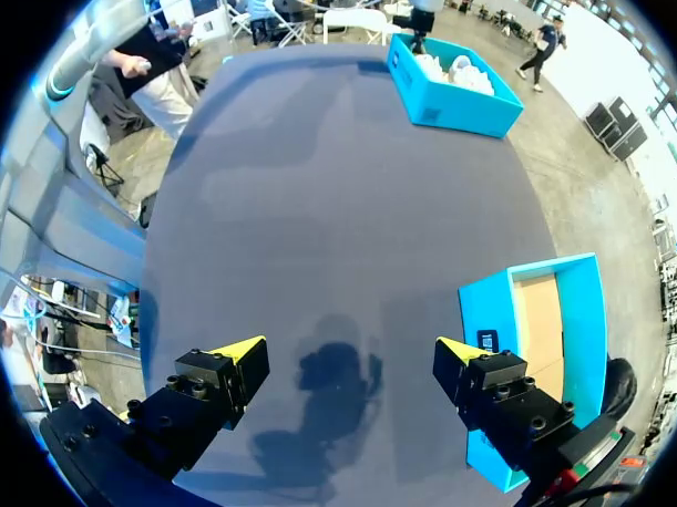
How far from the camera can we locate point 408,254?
1.289 ft

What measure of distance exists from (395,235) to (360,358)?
0.714 ft

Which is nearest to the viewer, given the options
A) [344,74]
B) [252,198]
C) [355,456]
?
[355,456]

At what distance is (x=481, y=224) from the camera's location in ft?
1.36

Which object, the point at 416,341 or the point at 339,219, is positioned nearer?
the point at 416,341

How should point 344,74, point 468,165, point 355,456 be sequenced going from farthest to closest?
point 344,74, point 468,165, point 355,456

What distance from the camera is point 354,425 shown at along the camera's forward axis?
0.30 m

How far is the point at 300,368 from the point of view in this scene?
0.33m

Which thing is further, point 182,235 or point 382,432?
point 182,235

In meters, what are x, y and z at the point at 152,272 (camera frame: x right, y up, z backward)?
(-0.396, -0.039, -0.377)

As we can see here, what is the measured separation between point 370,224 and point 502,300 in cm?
25.3

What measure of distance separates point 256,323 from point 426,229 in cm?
34.1

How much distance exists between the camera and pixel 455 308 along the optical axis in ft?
1.19

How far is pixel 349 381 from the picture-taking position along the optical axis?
0.33 metres

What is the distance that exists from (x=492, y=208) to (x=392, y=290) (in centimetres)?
30.1

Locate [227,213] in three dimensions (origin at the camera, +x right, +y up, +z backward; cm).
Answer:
(-21.8, 7.9, -41.7)

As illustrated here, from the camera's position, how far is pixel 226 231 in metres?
0.41

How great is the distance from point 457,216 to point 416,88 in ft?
1.08

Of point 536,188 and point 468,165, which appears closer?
point 468,165

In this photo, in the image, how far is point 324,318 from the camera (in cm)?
36.0

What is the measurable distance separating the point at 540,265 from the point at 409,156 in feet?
1.13

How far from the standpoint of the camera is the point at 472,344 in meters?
0.32

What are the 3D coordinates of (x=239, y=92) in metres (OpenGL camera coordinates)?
(-0.315, 0.500, -0.552)
